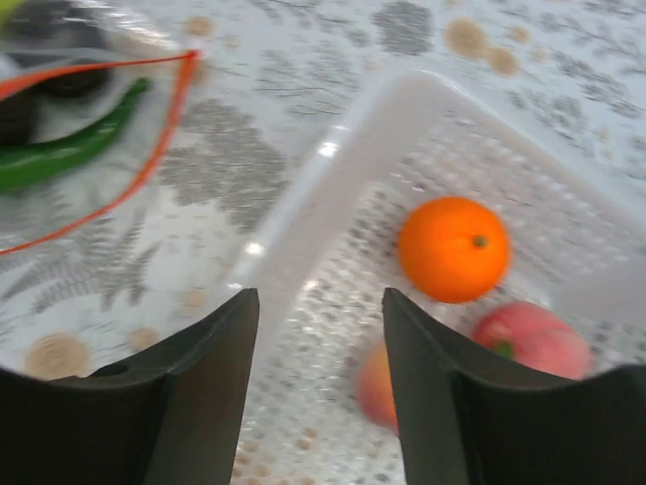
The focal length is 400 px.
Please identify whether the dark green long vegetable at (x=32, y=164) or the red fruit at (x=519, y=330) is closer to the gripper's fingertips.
The red fruit.

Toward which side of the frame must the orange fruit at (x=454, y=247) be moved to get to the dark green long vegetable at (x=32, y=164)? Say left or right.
Left.

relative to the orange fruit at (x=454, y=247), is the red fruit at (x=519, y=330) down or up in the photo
Down.

